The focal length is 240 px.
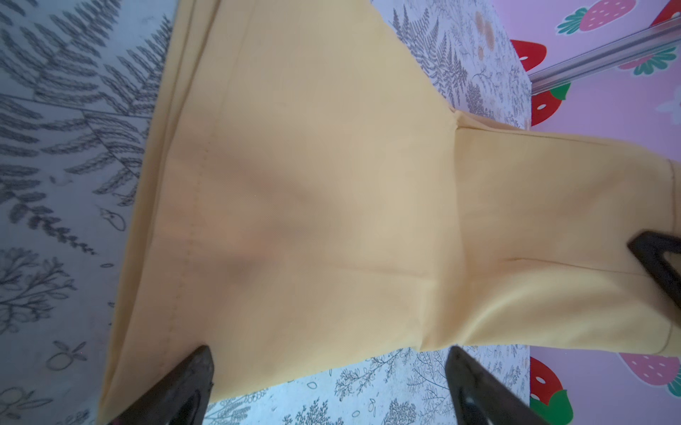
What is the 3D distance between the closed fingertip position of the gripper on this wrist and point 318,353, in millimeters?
57

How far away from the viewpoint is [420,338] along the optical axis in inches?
8.63

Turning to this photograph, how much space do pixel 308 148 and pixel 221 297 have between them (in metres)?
0.09

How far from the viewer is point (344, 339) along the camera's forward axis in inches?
6.23

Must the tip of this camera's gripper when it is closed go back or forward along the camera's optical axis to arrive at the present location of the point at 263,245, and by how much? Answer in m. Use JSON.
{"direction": "forward", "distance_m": 0.027}

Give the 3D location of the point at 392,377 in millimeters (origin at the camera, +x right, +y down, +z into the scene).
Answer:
(50, 123, 198)

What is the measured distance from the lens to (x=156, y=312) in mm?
95

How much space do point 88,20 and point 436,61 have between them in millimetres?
269

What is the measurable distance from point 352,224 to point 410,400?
17.2 cm

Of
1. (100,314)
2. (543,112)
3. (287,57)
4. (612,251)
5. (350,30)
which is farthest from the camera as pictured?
(543,112)

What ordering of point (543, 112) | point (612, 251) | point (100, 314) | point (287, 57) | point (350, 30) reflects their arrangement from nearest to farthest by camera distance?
point (100, 314), point (287, 57), point (350, 30), point (612, 251), point (543, 112)

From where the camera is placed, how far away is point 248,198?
11.8 cm

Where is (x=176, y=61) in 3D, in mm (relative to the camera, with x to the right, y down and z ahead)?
(-68, -65, 104)

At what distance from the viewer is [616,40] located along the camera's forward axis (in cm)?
45.3

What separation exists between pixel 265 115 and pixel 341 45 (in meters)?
0.07

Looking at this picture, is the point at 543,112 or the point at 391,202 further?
the point at 543,112

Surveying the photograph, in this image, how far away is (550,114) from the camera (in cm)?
52.3

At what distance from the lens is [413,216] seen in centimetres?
19.7

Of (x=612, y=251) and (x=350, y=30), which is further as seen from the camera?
(x=612, y=251)

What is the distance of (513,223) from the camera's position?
0.23m

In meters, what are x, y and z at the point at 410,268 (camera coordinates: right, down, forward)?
(0.065, 0.038, 0.199)

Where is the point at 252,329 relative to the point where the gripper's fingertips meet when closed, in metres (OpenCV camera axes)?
(-0.040, 0.000, 0.023)

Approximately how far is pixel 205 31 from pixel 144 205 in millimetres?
79

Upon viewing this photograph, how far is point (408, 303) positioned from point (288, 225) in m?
0.13

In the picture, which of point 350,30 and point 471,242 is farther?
point 471,242

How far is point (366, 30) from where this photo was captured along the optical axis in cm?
17.2

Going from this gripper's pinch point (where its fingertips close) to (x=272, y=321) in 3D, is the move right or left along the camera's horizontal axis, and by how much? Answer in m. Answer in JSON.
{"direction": "left", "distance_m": 0.032}
